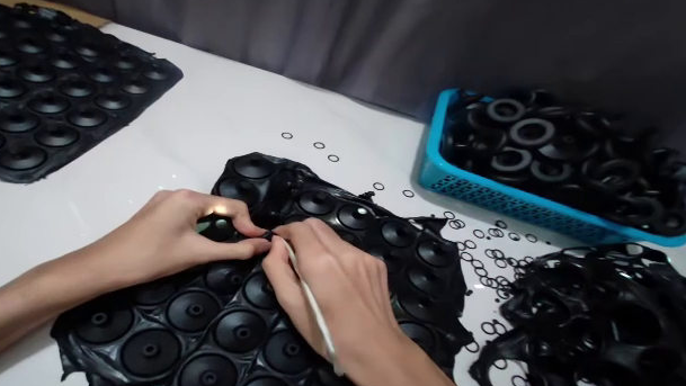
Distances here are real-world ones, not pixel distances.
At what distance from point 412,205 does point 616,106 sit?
0.261m

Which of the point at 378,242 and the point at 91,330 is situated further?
the point at 378,242

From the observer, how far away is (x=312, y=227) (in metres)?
0.249

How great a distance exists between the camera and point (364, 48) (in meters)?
0.448

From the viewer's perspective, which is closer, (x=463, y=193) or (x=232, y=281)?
(x=232, y=281)

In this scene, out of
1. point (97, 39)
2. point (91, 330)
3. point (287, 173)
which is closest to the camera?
point (91, 330)

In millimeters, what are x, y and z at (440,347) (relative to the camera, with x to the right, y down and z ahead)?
(70, 150, 266)

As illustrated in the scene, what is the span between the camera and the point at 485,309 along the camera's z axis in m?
0.340

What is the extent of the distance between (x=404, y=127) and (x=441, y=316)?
325mm

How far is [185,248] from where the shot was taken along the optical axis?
8.49 inches

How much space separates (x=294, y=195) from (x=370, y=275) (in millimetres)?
149

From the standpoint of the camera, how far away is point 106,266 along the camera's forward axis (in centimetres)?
17.9

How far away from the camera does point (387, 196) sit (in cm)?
39.7

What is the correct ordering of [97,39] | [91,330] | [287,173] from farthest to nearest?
[97,39] > [287,173] > [91,330]

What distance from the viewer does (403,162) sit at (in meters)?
0.449

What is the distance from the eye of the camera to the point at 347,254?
0.741ft

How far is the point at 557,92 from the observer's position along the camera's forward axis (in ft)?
1.498

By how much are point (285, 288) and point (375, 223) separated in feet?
0.488

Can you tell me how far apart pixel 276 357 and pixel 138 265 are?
13.1cm

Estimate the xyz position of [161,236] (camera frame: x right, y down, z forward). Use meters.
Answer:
(-0.113, 0.036, 0.203)

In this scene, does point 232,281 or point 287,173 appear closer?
point 232,281

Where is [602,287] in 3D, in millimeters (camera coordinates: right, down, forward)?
(229, 115, 360)

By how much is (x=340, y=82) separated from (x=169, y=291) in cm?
40.8
